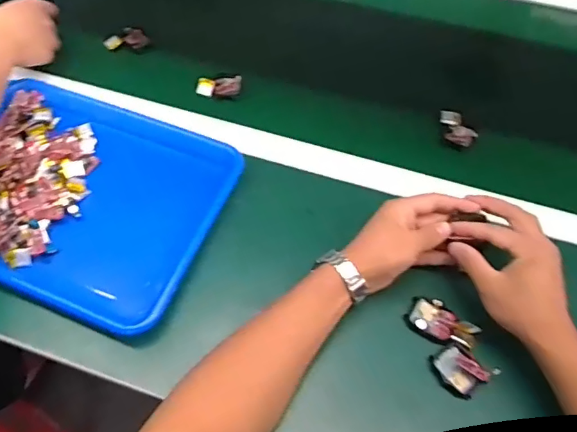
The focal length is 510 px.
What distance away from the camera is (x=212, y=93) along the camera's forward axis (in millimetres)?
664

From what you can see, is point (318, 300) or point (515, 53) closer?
point (318, 300)

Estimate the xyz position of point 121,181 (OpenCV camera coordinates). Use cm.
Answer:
(-19.5, -4.0, 58.8)

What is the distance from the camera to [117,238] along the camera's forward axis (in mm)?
559

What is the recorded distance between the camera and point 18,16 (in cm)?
59.0

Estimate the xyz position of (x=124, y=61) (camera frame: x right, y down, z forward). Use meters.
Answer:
(-0.226, -0.212, 0.693)

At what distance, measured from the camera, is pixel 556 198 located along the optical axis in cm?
59.0

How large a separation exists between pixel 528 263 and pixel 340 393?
0.671ft

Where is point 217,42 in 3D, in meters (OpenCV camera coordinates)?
(-0.112, -0.274, 0.804)

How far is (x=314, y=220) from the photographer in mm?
562

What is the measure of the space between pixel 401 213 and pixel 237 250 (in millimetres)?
181

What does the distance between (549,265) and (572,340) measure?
0.064 m

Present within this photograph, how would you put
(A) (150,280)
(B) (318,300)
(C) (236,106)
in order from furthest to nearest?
(C) (236,106) > (A) (150,280) > (B) (318,300)

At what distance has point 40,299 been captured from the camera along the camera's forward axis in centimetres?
48.9

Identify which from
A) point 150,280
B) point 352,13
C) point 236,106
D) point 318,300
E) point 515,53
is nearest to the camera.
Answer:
point 318,300

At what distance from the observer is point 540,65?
3.023 feet

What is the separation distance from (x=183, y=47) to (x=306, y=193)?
398 mm

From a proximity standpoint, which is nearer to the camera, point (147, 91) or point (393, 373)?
point (393, 373)

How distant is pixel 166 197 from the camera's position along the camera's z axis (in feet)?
1.917

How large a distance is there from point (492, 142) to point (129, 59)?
483 millimetres

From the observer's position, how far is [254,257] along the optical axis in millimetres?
571

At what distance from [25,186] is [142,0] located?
42.2 cm

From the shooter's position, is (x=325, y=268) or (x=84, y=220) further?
(x=84, y=220)
